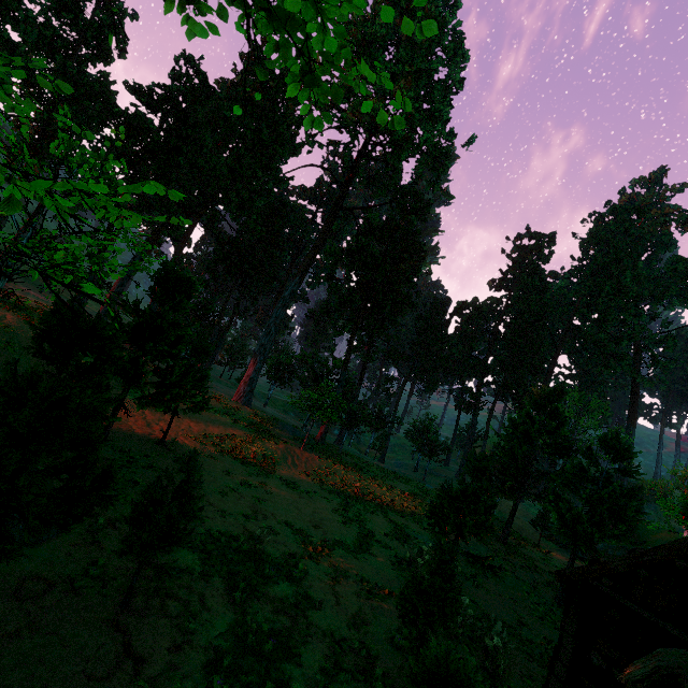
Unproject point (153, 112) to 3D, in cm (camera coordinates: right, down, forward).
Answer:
(-1543, -1873, 2781)

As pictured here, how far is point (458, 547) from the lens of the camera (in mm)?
9188

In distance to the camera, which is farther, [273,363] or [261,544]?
[273,363]

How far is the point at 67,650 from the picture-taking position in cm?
654

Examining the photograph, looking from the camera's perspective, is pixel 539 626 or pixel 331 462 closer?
pixel 539 626

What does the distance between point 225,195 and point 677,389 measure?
278ft

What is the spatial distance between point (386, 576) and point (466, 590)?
433cm

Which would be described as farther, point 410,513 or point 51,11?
point 51,11

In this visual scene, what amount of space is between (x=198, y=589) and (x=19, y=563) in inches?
163

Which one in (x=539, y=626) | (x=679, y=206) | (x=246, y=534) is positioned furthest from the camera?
(x=679, y=206)

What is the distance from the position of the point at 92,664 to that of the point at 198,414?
20531 millimetres

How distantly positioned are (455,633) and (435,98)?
39926 mm

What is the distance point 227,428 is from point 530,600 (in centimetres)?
2062

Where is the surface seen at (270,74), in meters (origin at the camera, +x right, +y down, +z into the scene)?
(-8.46, -30.92, 39.50)

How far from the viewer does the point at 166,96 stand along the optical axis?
2712 cm

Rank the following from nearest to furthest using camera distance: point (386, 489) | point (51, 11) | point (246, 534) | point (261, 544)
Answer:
point (261, 544), point (246, 534), point (386, 489), point (51, 11)

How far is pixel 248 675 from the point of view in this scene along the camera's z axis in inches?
293

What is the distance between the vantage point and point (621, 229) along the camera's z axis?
44.9m

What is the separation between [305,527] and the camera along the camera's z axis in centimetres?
1580

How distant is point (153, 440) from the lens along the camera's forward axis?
1919cm

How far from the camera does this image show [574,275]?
163ft

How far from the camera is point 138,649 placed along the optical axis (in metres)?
7.07

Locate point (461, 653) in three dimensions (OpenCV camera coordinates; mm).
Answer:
(3767, 9890, 11008)
